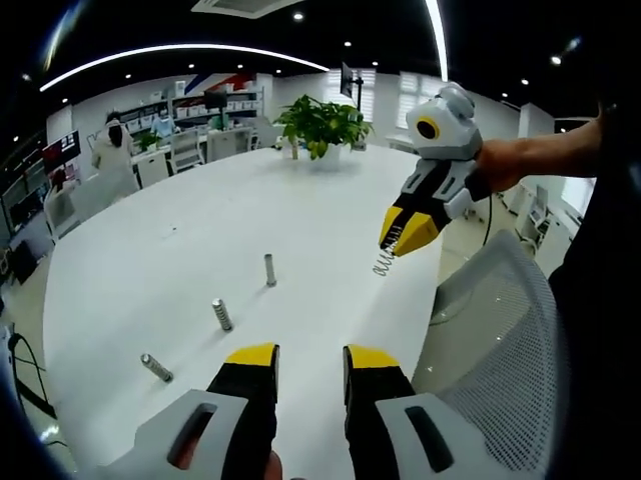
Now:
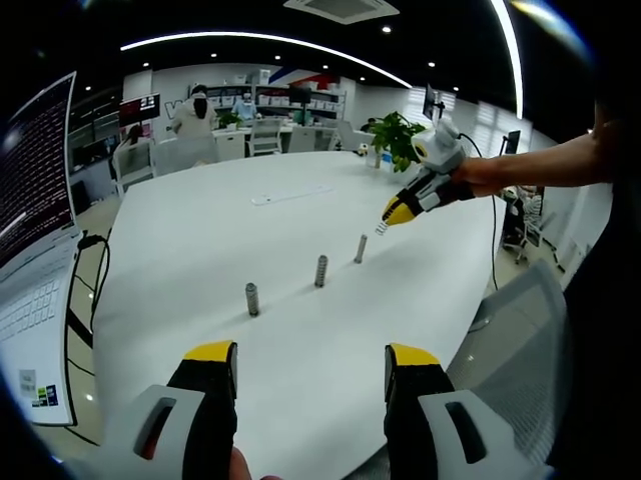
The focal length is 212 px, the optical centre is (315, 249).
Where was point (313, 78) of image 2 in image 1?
[229, 80]
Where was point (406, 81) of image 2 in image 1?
[322, 65]
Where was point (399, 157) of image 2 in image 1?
[313, 142]
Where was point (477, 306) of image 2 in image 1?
[433, 295]
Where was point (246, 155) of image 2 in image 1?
[170, 174]
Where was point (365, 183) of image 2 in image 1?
[285, 178]
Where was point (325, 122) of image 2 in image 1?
[245, 122]
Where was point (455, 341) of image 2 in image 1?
[411, 352]
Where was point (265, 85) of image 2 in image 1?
[182, 97]
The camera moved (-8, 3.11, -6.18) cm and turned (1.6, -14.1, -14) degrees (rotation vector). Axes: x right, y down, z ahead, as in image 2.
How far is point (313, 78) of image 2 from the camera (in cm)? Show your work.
In image 1: (229, 80)
Lens distortion: too large to triangulate
Depth ≈ 479.3 cm
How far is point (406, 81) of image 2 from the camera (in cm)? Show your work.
In image 1: (322, 65)
Lens distortion: too large to triangulate
Depth ≈ 420.3 cm
